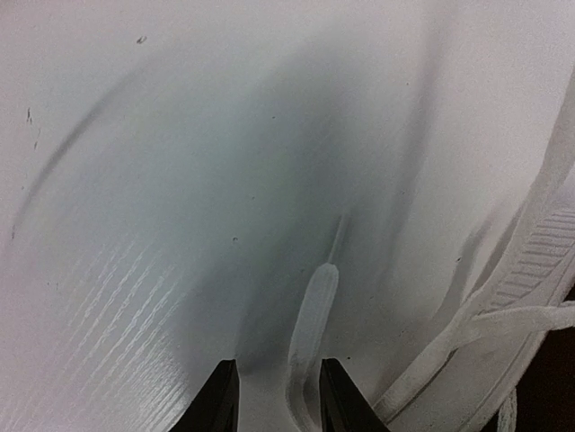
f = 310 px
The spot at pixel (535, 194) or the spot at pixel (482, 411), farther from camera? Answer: The spot at pixel (535, 194).
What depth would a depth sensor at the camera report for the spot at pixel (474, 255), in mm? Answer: Roughly 107 mm.
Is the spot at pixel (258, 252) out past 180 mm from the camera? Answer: No.
